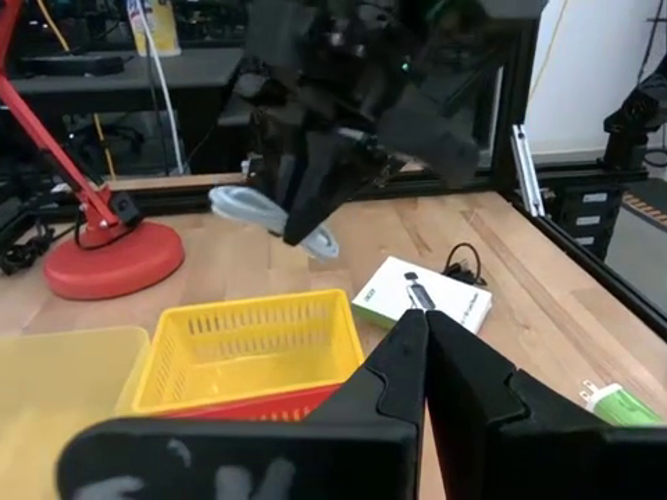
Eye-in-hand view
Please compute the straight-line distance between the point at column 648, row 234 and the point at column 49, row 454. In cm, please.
~276.4 cm
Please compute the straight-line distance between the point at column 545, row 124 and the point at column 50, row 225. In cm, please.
~323.1 cm
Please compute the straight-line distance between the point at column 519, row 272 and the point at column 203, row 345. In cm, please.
~35.6 cm
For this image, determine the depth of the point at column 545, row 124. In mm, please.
~3116 mm
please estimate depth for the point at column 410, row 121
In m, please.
~0.237 m
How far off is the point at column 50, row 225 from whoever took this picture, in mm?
~682 mm
